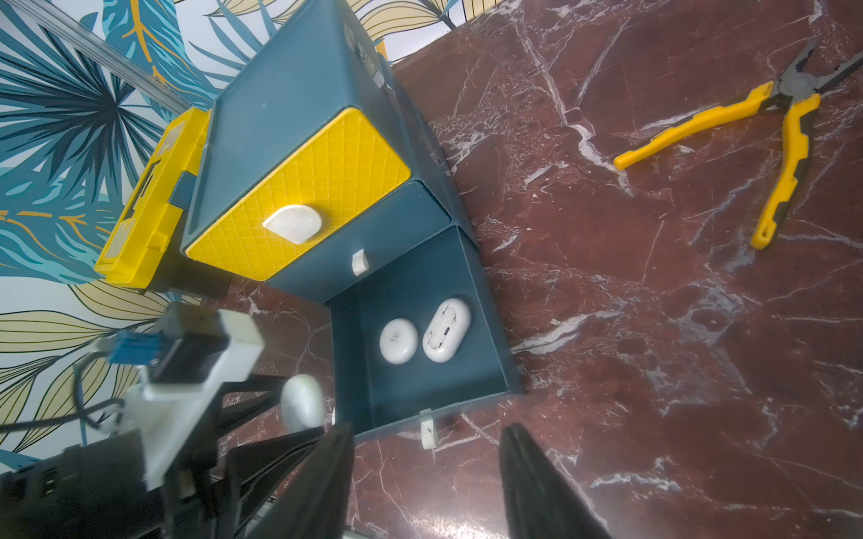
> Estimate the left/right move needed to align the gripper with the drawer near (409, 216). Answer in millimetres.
Left: 15 millimetres.
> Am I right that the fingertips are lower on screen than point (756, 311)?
Yes.
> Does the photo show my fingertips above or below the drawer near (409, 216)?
Below.
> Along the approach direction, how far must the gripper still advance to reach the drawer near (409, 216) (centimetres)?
20.2 centimetres.
